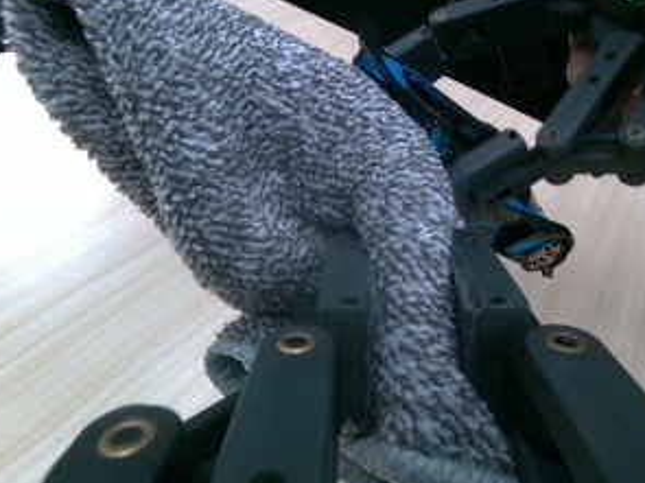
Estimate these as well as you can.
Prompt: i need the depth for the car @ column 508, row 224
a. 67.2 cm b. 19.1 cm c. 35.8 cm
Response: b

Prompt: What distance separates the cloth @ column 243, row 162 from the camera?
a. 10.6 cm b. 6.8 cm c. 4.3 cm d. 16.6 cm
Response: a

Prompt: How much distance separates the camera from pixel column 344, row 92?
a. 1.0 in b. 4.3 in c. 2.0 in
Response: b

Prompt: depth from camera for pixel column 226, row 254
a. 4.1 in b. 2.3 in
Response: a

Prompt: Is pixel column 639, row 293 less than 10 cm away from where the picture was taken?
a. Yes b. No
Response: b

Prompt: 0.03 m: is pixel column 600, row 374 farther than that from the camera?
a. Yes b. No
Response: a

